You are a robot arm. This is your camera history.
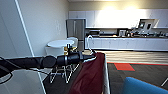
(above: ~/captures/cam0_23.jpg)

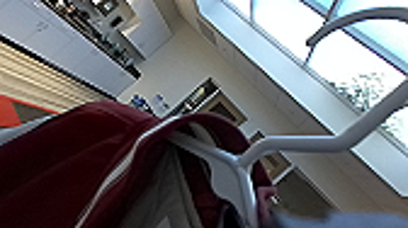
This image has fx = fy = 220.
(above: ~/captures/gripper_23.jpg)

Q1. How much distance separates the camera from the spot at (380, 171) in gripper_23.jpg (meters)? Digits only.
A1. 2.88

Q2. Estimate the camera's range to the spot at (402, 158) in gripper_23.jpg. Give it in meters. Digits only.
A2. 2.89

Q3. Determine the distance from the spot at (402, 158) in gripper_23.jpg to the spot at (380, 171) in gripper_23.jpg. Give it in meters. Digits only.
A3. 0.34

